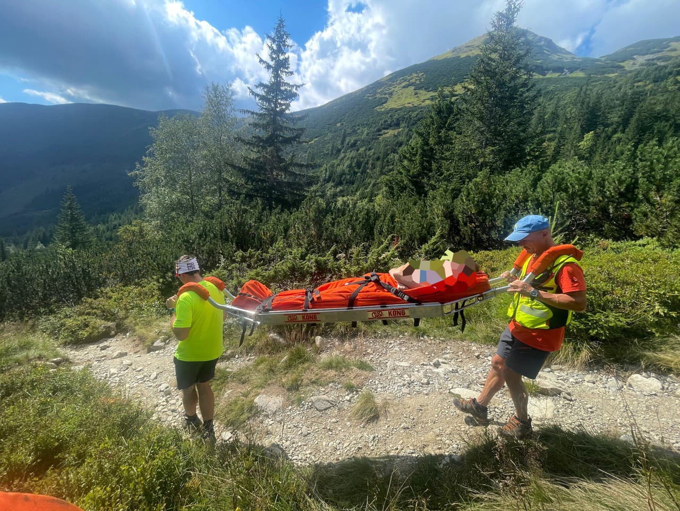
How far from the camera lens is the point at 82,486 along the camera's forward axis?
7.48 ft

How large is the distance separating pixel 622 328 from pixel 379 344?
3564 millimetres

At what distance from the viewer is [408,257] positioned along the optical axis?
854 centimetres

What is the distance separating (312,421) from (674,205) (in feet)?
28.2

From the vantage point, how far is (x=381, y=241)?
8930 mm

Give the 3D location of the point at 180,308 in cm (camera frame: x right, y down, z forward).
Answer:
(-169, 57, 310)

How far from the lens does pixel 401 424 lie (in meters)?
3.52

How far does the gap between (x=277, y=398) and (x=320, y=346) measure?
1338 millimetres

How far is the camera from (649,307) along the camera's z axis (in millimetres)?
4066

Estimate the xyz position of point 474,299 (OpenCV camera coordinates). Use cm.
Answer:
(138, 45, 300)

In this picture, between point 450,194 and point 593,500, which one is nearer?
point 593,500

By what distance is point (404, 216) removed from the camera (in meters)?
9.80

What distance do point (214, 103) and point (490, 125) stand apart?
70.7 ft

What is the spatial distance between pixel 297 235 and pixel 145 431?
6800 mm

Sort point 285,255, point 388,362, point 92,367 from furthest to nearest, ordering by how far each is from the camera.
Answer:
point 285,255
point 92,367
point 388,362

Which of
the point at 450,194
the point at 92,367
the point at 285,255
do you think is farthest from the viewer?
the point at 450,194

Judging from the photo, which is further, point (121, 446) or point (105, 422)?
point (105, 422)

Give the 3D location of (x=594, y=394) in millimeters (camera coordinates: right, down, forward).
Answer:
(3201, 1752, 3670)

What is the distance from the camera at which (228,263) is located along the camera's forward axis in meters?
8.63

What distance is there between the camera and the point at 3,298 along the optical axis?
370 inches

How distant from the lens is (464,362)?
4594 millimetres

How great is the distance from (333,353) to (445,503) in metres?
2.78
